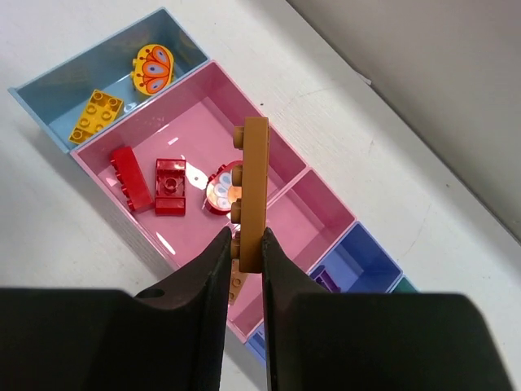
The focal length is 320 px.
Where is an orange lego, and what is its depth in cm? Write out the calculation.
Position in the image: (252, 136)
Opposite edges: (246, 272), (251, 117)
Size in pixels = √((251 − 246)² + (272 − 117)²) = 155 px
True size ≈ 6.3 cm
Distance = focal length × true size ÷ size in pixels = 320 × 6.3 ÷ 155 = 13.0 cm
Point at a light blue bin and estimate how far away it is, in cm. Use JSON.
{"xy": [53, 98], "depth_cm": 31.4}
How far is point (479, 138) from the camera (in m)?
0.42
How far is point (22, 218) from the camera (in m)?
0.32
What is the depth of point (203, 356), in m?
0.07
